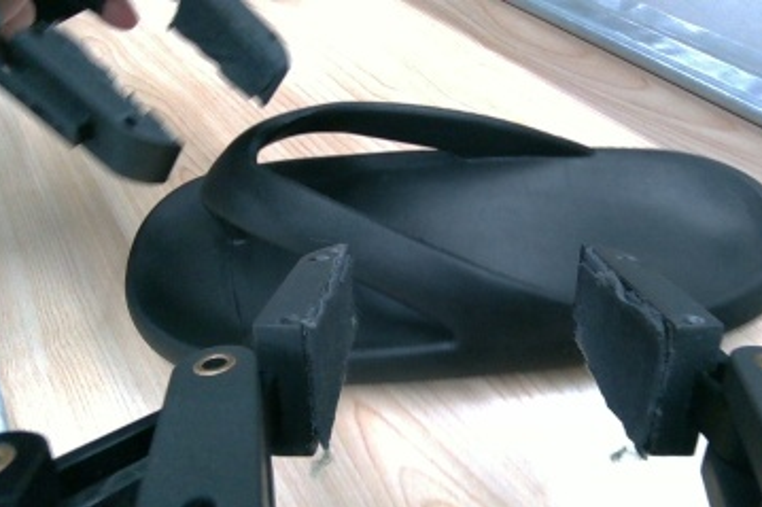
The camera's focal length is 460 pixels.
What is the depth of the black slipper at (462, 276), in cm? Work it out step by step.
Real span ≈ 10.5 cm
Edges: (462, 113), (462, 374)
Span in the image = 374 − 113 = 261 px
Depth = focal length × real span ÷ span in the image = 460 × 10.5 ÷ 261 = 18.5 cm
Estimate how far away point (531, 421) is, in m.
0.172
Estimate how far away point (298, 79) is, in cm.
30.3
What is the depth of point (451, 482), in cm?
16.6
